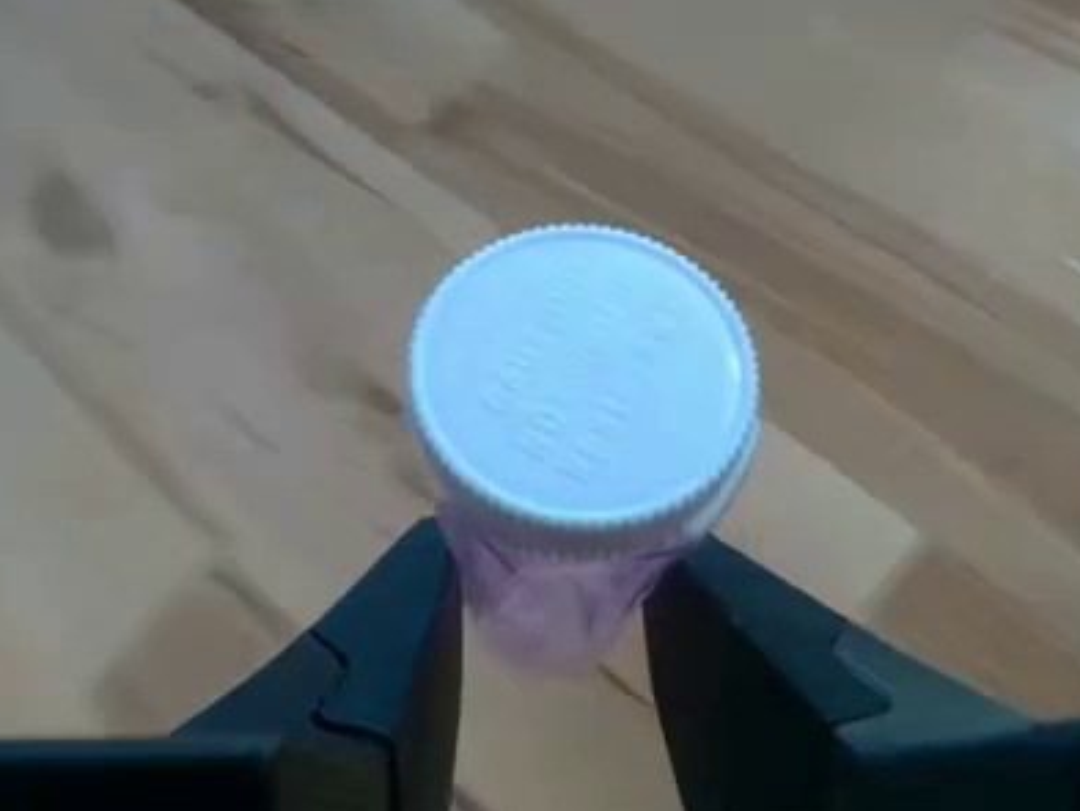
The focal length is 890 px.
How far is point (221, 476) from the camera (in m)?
0.19
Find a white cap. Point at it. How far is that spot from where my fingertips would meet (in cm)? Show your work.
Where the fingertips would meet: at (562, 552), depth ≈ 10.9 cm
White cap: at (581, 356), depth ≈ 6.9 cm
Forward = object depth - fingertip depth = 6.9 - 10.9 = -4.0 cm
Right of the fingertips ≈ -0.2 cm
Down from the fingertips ≈ -2.2 cm
Straight-line distance = √(forward² + right² + down²) = √((-4.0)² + (-0.2)² + (-2.2)²) = 4.6 cm
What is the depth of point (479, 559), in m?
0.08
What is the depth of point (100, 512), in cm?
19.4
